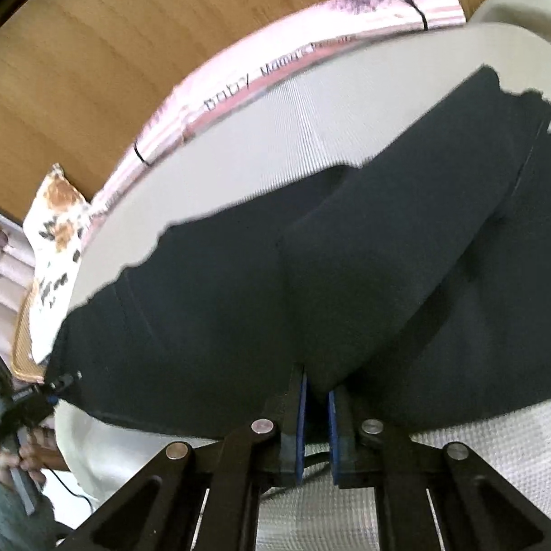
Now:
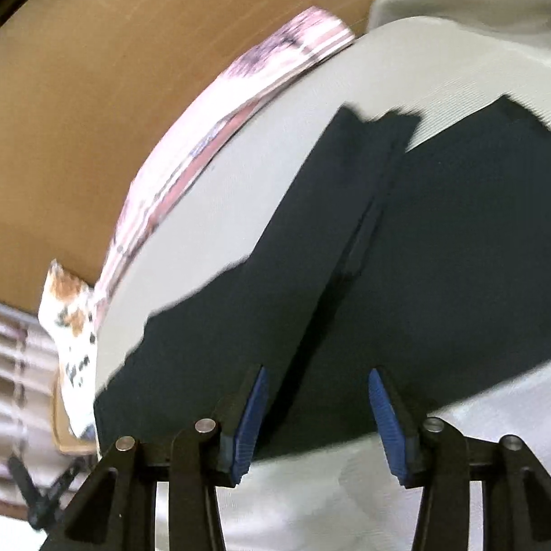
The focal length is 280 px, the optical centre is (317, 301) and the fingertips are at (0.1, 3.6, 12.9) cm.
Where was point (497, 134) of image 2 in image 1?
out of view
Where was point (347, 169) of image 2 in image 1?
[493, 127]
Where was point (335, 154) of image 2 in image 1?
[478, 108]
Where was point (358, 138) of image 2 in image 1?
[499, 100]
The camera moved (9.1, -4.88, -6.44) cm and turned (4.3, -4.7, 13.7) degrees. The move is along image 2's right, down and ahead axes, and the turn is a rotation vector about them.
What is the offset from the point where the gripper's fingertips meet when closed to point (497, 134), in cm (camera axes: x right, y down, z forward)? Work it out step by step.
In image 1: out of view, so can't triangulate
Estimated depth: about 15.7 cm
Right of the camera: about 14.3 cm
Down from the camera: about -13.3 cm
Offset = (right, down, depth) - fingertips = (14.3, -13.3, 15.7) - (0.1, 3.6, 12.9) = (14.2, -16.9, 2.8) cm
Between the fingers? no
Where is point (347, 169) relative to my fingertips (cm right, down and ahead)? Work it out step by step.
In image 1: (493, 127)
Lens distortion: too large to triangulate
Estimated depth: about 22.0 cm
Right of the camera: about 2.6 cm
Down from the camera: about -11.3 cm
Offset = (right, down, depth) - fingertips = (2.6, -11.3, 22.0) - (0.1, 3.6, 12.9) = (2.5, -14.9, 9.1) cm
Between the fingers? no
